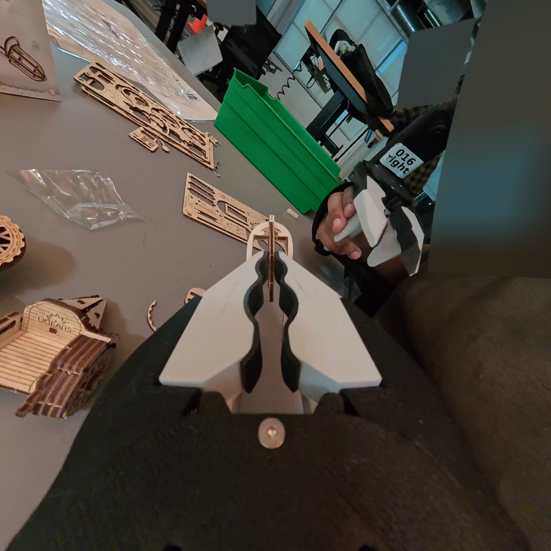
> Give the depth of the surface at (430, 445) relative to the camera.
1. 1.3 inches
2. 2.0 inches
3. 0.9 inches
2
> Which object has the greater depth, the surface at (0, 300) or the grey table @ (119, 254)?
1. the grey table @ (119, 254)
2. the surface at (0, 300)
1
> Tell me how far into the scene the green bin @ (268, 143) sits, measured from the camera.
1. 40.1 inches
2. 27.0 inches
3. 18.1 inches
4. 12.2 inches
3
> Estimate how far from the lens the surface at (51, 226) is.
1. 16.3 inches
2. 10.2 inches
3. 4.0 inches
4. 6.4 inches
4
> What's the depth of the surface at (227, 210) in this frame?
1. 28.2 inches
2. 12.9 inches
3. 5.9 inches
2
